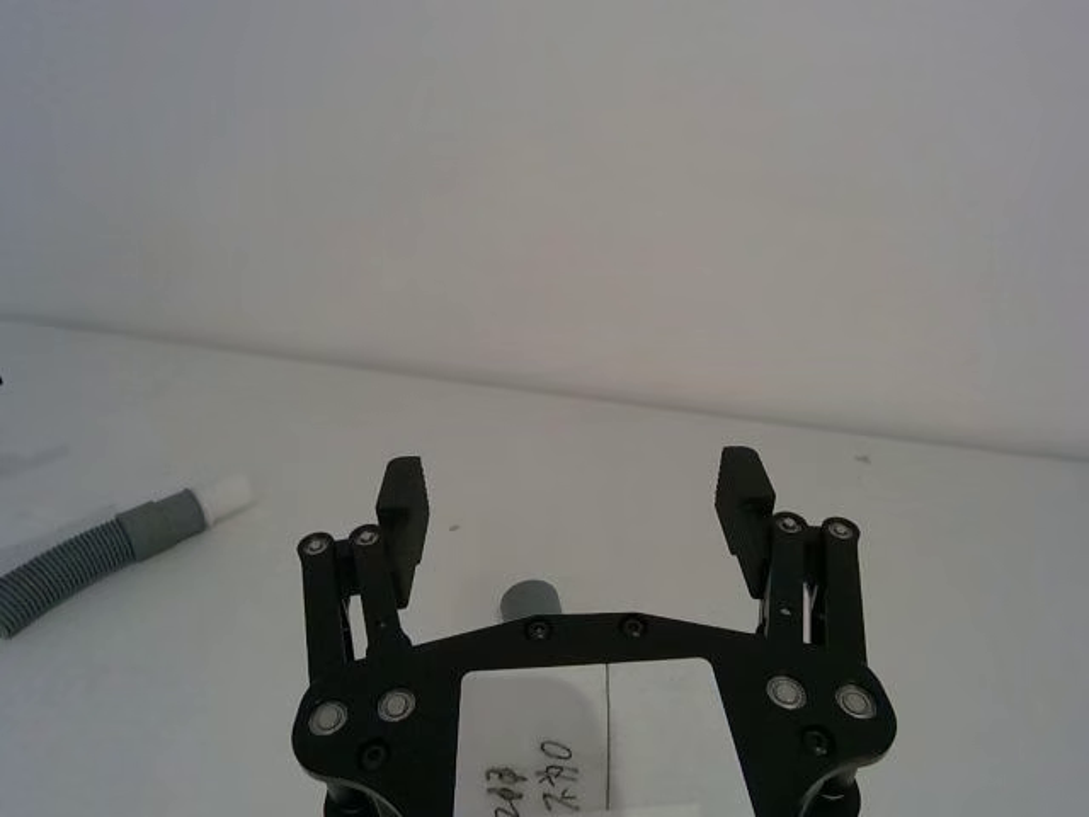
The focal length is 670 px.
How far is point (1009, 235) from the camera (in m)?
0.39
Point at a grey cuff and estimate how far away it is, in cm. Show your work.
Position in the image: (531, 599)
Opposite edges: (501, 603), (556, 594)
Apparent span = √((556 − 501)² + (603 − 594)²) = 56 px
Physical span ≈ 2.5 cm
Distance from the camera = focal length × physical span ÷ apparent span = 670 × 2.5 ÷ 56 = 29.9 cm
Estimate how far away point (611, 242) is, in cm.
43.2
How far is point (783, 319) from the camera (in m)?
0.44
